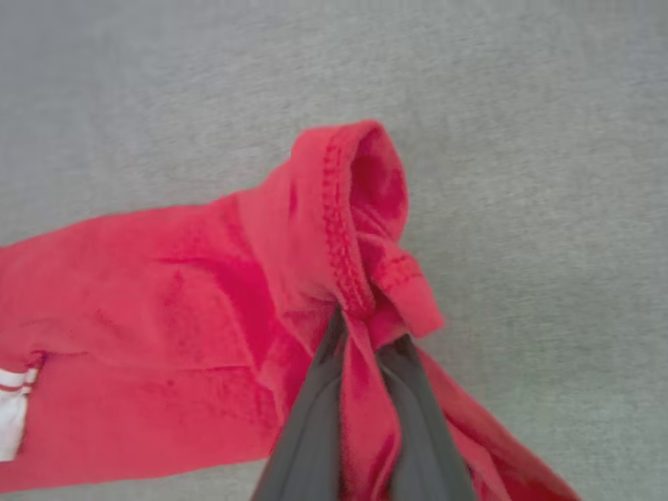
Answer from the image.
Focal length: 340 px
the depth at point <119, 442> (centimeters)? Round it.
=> 19
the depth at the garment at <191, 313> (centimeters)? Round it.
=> 18
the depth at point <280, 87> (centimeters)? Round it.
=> 21
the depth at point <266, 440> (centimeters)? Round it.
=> 17
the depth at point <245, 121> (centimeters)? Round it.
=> 21
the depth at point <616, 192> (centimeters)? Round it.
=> 15
